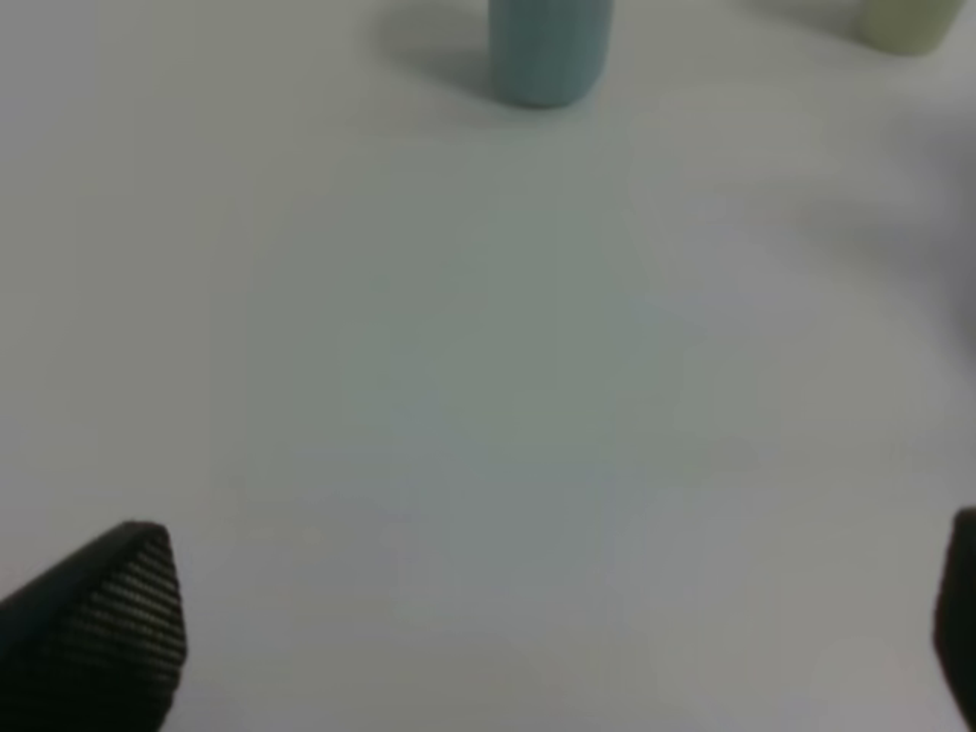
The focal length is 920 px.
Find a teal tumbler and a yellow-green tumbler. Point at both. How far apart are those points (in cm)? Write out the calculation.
Teal tumbler: pixel (546, 44), depth ≈ 44.1 cm
Yellow-green tumbler: pixel (915, 23), depth ≈ 48.5 cm
Difference across the image ≈ 19.6 cm
Depth difference = 48.5 − 44.1 = 4.4 cm
Total distance = √(difference across the image² + depth difference²) = √(19.6² + 4.4²) = 20.1 cm
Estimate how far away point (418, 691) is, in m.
0.296
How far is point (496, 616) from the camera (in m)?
0.312
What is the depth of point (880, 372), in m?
0.376
